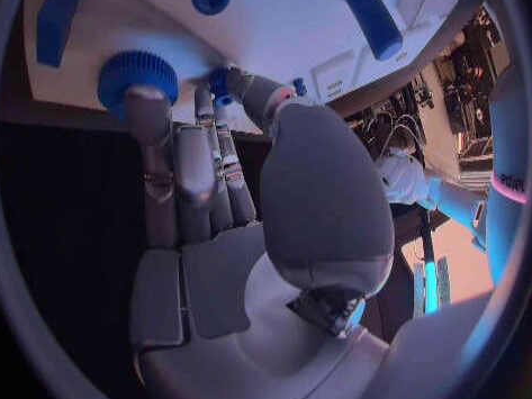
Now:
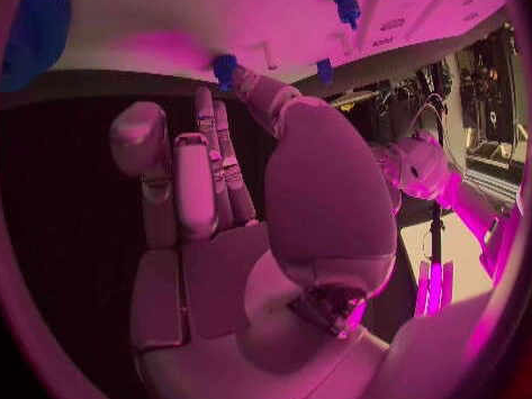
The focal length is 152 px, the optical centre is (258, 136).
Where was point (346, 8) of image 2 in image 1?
[298, 90]
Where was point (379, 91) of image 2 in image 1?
[362, 120]
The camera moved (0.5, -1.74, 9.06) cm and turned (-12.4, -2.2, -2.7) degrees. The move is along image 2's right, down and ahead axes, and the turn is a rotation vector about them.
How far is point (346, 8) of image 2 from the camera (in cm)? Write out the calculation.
In image 1: (298, 90)
Lens distortion: too large to triangulate
Estimated depth ≈ 6.9 cm
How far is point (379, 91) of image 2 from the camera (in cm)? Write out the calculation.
In image 1: (362, 120)
Lens distortion: too large to triangulate
Estimated depth ≈ 111.0 cm
